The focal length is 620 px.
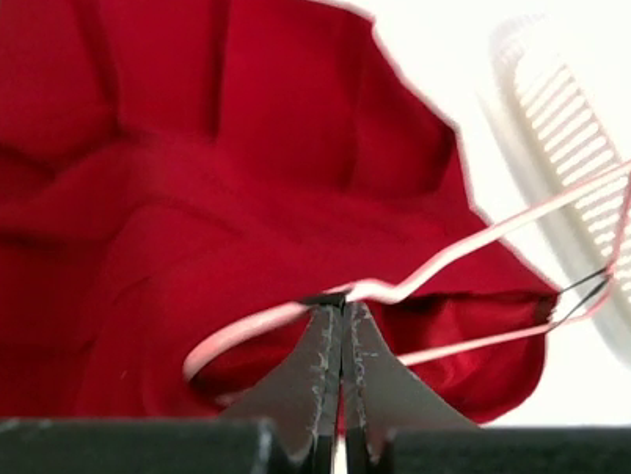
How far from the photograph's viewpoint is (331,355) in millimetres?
108

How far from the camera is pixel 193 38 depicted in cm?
40.3

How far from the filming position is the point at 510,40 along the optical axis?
554 mm

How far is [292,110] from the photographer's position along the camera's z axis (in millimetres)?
413

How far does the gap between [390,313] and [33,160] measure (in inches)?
8.59

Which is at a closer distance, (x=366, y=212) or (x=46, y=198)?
(x=46, y=198)

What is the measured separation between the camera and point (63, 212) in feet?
1.066

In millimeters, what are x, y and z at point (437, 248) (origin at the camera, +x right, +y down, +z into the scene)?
(78, 7, 395)

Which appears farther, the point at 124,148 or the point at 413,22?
the point at 413,22

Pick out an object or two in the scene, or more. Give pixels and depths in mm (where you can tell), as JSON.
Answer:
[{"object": "hanger", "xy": [501, 228]}, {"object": "skirt", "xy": [156, 176], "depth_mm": 338}]

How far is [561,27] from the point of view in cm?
45.5

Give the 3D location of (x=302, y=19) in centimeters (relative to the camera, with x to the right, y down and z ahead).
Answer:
(-1.0, -15.3, 43.2)

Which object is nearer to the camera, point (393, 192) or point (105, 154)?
point (105, 154)

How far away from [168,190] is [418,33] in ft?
0.926

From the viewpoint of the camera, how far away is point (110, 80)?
369mm

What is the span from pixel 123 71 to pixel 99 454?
0.369m

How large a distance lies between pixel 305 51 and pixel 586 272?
0.290m

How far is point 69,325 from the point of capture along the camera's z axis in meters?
0.307
